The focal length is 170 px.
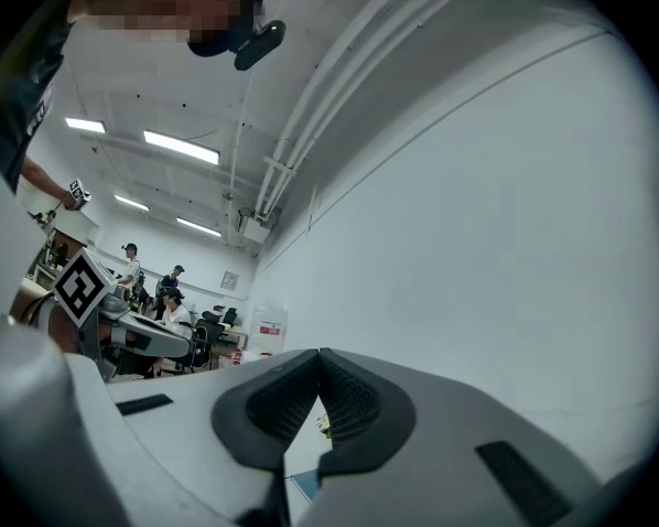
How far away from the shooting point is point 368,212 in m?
0.881

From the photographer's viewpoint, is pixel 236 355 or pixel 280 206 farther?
pixel 280 206

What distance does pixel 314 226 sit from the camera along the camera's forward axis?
61.48 inches

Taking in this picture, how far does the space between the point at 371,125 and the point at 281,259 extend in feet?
6.319

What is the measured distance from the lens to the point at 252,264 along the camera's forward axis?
5.492 metres

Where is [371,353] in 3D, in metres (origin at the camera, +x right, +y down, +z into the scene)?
(0.160, 0.334, 0.567)

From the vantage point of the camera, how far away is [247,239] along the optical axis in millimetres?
4676

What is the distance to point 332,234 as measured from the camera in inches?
46.42

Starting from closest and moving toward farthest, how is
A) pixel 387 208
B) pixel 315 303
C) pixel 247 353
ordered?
pixel 387 208 → pixel 315 303 → pixel 247 353

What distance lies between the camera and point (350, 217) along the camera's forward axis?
1028mm

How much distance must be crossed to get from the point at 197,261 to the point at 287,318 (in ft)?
16.517

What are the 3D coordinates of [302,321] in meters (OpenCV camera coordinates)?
(-0.194, 0.418, 1.152)

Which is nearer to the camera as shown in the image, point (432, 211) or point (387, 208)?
point (432, 211)

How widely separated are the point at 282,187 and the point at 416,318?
2.115 m

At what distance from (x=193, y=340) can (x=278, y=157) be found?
2465mm

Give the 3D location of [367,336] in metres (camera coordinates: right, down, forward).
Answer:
(0.151, 0.288, 0.616)

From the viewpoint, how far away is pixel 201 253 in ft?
15.238

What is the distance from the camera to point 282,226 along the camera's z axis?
297.0cm

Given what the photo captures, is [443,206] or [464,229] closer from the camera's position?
[464,229]

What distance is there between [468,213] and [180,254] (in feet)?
21.390

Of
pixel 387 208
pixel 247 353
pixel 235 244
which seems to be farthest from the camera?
pixel 235 244

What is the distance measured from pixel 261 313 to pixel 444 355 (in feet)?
4.437

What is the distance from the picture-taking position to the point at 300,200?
240.2 cm
